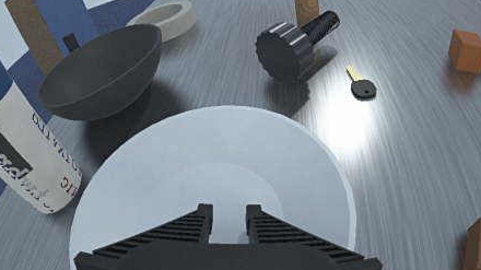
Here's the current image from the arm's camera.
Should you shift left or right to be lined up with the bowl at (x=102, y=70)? Left.
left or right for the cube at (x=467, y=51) It's right for the cube at (x=467, y=51).
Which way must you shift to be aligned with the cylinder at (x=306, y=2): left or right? My answer: right.
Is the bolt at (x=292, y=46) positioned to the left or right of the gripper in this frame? Going by the photo, right.
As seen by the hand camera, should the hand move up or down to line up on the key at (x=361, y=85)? Up from the camera's view.
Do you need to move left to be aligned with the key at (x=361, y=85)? No.
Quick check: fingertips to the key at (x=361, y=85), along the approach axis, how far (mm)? 72 mm or so.
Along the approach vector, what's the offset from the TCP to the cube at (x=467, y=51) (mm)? Something like 50 mm.
